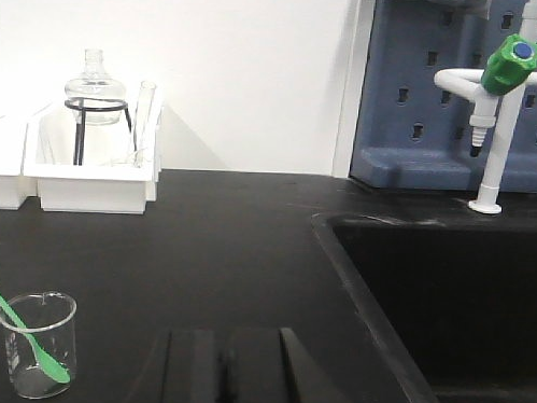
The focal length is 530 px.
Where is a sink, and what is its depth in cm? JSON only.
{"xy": [462, 310], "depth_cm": 75.9}
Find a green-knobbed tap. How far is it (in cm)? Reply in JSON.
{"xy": [510, 61], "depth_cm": 49.7}
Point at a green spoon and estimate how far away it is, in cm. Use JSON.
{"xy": [11, 310], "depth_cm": 36.4}
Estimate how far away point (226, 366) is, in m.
0.10
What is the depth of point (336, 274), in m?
0.56
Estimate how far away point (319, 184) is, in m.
0.84
